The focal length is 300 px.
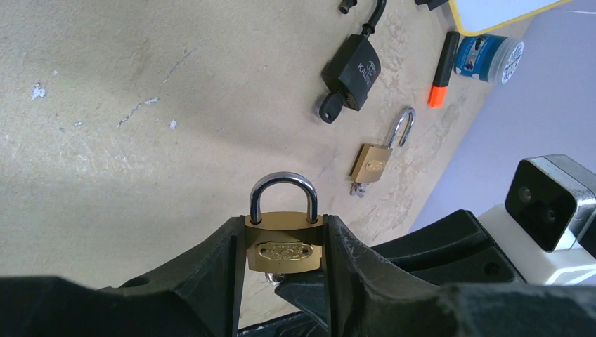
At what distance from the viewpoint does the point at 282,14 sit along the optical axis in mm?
223

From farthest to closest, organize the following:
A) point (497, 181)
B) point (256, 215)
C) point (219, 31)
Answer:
point (497, 181) → point (219, 31) → point (256, 215)

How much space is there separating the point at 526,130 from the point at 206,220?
68.2cm

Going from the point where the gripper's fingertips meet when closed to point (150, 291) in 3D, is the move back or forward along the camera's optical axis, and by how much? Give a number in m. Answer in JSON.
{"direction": "back", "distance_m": 0.090}

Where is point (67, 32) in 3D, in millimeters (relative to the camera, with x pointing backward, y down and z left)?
(-147, -68, 115)

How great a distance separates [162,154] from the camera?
20.9cm

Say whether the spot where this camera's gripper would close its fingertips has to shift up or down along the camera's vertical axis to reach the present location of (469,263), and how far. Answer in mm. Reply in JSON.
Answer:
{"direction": "down", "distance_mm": 25}

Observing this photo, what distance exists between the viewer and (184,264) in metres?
0.09

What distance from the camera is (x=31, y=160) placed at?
0.524 ft

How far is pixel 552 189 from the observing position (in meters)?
0.15

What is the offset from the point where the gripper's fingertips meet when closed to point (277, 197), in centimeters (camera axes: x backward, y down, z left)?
(-17.0, 0.3, 1.8)

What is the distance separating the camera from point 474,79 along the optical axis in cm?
55.3

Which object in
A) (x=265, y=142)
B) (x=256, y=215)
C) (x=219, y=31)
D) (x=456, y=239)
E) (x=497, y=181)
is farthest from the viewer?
(x=497, y=181)

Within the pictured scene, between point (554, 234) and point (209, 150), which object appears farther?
point (209, 150)

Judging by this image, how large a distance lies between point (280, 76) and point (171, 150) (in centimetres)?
10.3

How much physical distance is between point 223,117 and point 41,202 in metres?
0.12

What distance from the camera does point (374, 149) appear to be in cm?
38.2

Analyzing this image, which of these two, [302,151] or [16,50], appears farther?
[302,151]

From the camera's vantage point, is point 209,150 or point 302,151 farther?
point 302,151

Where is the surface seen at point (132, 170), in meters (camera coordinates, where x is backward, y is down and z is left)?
(-0.199, -0.001, 0.113)

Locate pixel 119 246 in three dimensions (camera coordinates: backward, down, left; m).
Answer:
(-0.218, 0.055, 0.134)

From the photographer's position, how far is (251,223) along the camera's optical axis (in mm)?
138

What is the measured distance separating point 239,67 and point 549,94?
695 millimetres

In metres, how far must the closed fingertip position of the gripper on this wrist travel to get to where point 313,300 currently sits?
0.05

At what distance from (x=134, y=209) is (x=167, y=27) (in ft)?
0.41

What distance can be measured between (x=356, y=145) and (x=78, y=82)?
0.944 feet

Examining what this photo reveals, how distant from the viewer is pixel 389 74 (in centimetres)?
35.5
